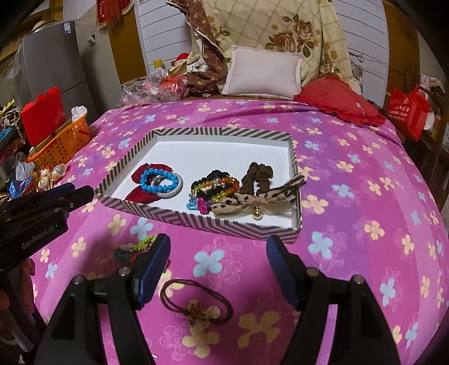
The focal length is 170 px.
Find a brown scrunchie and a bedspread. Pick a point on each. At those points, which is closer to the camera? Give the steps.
Brown scrunchie: at (258, 173), depth ≈ 24.1 cm
Bedspread: at (351, 202), depth ≈ 21.5 cm
Comparison: 21.5 < 24.1
Answer: bedspread
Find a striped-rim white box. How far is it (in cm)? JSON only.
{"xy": [253, 231], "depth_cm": 18.5}
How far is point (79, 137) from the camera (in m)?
0.492
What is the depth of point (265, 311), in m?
0.139
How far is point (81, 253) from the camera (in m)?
0.202
